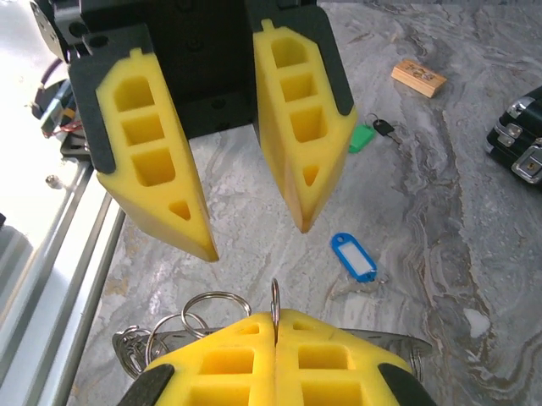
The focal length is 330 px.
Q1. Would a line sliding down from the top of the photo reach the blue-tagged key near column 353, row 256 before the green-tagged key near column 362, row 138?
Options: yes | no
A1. no

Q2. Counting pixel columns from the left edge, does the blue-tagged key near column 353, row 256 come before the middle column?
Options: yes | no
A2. no

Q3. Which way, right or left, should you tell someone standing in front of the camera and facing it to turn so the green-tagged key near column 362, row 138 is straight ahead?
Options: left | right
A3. left

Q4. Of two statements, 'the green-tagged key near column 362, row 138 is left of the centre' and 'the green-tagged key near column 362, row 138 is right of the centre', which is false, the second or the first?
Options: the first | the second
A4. the first

